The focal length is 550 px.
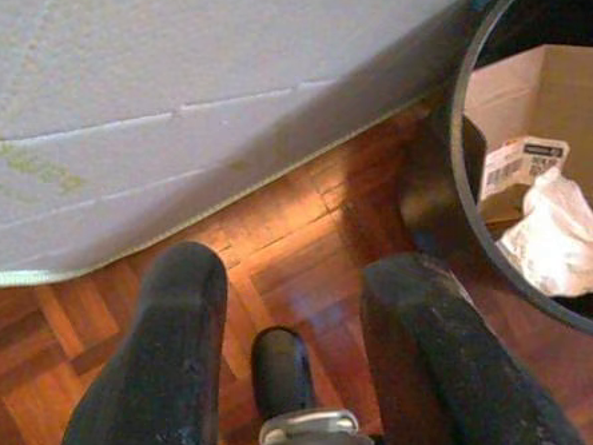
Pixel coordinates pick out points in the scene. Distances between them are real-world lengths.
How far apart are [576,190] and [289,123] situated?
0.25 metres

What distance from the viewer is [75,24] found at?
0.554 feet

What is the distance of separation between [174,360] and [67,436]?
0.01 m

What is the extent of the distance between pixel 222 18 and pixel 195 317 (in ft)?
0.57

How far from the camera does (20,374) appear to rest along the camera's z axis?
2.069ft

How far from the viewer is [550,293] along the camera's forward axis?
0.47 m

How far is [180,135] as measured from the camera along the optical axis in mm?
329

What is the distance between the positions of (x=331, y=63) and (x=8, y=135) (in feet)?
0.70

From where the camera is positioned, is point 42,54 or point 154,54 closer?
point 42,54

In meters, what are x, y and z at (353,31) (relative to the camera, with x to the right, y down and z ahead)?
(0.032, -0.111, 0.323)

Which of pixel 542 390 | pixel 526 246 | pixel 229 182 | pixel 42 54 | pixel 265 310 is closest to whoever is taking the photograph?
pixel 542 390

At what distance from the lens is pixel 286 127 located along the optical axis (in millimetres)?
455

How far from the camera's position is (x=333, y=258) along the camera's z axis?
653mm

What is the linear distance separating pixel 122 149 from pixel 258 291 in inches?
14.98

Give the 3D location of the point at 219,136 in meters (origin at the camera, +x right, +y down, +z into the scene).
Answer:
(-0.054, -0.060, 0.379)

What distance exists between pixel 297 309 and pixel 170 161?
1.083 ft

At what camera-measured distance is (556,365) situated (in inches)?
25.84

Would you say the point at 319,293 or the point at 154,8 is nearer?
the point at 154,8

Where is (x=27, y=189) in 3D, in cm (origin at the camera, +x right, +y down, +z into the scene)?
(-14.0, -1.8, 27.3)

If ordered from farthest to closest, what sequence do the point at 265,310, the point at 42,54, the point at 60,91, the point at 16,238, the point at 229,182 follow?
the point at 265,310 > the point at 229,182 > the point at 16,238 > the point at 60,91 > the point at 42,54

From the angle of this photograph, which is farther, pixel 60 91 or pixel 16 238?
pixel 16 238

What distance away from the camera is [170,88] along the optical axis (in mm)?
254

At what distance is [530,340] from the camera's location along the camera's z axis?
657 mm
